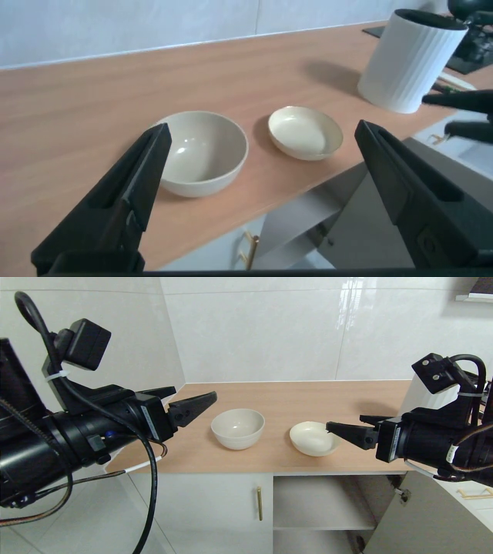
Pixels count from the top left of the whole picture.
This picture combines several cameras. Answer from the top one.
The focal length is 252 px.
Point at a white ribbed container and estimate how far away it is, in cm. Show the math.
Pixel: (407, 62)
Edge pixels: (378, 44), (439, 74)
Size in the image = √((439 − 378)² + (74 − 44)²) = 68 px
Physical size ≈ 13.0 cm
Distance from the camera = focal length × physical size ÷ size in the image = 252 × 13.0 ÷ 68 = 48.2 cm
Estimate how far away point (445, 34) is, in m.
0.444
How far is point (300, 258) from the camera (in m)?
0.918
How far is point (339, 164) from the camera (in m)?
0.403
